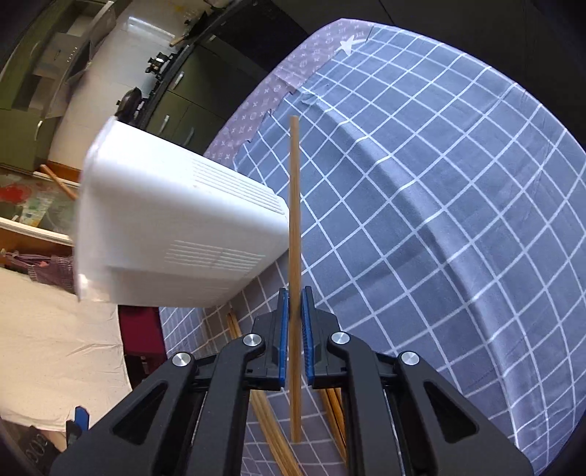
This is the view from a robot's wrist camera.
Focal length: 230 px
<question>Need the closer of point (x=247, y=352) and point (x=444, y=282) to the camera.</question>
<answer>point (x=247, y=352)</answer>
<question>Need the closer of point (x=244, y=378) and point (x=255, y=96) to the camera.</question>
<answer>point (x=244, y=378)</answer>
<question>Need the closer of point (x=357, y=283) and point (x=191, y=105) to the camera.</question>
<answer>point (x=357, y=283)</answer>
